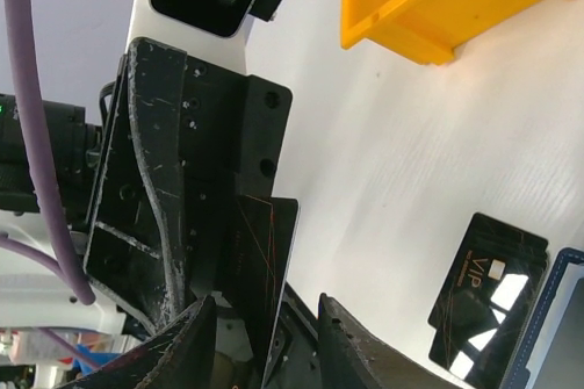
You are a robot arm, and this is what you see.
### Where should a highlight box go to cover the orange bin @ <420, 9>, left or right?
right

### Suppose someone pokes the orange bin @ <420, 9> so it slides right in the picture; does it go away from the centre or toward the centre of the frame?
away from the centre

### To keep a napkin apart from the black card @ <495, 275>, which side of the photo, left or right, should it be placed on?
left

